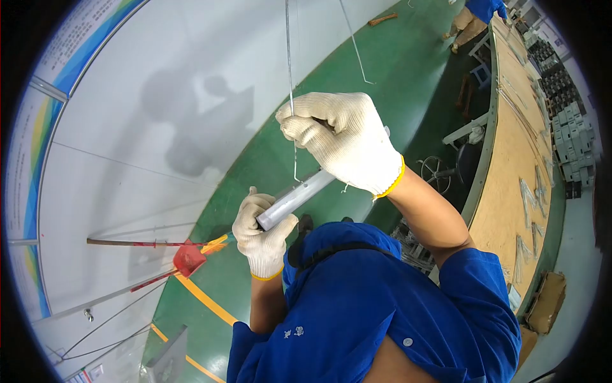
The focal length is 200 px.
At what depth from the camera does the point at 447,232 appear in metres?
0.236

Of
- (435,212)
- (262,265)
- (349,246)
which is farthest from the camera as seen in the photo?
(349,246)

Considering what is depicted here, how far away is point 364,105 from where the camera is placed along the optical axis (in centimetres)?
14.7

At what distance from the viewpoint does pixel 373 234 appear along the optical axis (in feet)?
1.623

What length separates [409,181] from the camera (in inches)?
7.76

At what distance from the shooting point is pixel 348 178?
0.184m

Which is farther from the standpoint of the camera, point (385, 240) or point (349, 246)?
point (385, 240)

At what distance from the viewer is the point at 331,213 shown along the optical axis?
1346 millimetres

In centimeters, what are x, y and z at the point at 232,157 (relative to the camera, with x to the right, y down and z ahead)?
(-52.0, -31.9, 127.7)

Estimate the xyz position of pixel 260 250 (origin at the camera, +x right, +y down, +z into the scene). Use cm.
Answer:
(-6.9, 7.0, 28.2)

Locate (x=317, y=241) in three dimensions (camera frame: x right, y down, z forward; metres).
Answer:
(0.029, 0.102, 0.521)

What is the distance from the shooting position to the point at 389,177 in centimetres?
18.5

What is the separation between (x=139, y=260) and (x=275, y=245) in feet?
3.667

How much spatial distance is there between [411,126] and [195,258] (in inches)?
82.78

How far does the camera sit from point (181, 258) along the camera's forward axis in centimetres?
131.8

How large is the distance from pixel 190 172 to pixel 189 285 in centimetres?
92.4

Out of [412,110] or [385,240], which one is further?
[412,110]

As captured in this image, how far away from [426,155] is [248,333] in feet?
5.413

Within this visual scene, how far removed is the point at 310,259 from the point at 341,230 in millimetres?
116

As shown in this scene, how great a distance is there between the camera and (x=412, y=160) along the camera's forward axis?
140.4 cm

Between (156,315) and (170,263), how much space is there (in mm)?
714

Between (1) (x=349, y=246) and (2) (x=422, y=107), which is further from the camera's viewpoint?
(2) (x=422, y=107)

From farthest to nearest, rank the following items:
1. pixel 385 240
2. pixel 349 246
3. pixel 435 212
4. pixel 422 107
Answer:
pixel 422 107 → pixel 385 240 → pixel 349 246 → pixel 435 212
